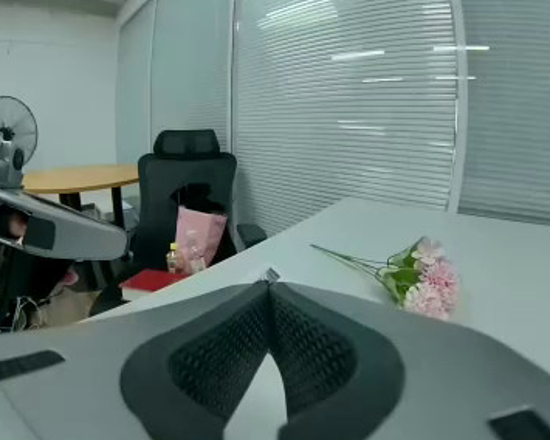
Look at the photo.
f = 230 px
Tell me which of the flowers @ (x=422, y=282) and the spot at pixel (x=484, y=169) is more distant from the lens.
The spot at pixel (x=484, y=169)
Camera-to-spot at pixel (x=217, y=42) range? Roughly is fine.
About 1.14 metres
Find the distance between the flowers @ (x=422, y=282) and the spot at pixel (x=217, y=42). Roughly is fine.
About 1.54 metres
Need to know if the spot at pixel (x=177, y=132) is further from the camera than the spot at pixel (x=155, y=93). (yes/no)
No
Judging from the image, how far is the spot at pixel (x=177, y=132) from the spot at pixel (x=183, y=197)? Roughly is fine.
About 0.43 metres
please estimate depth for the spot at pixel (x=251, y=45)
Roughly is fine.
About 1.02 metres
Need depth of the spot at pixel (x=222, y=192) from the camera. Roughly is fine.
About 1.20 metres
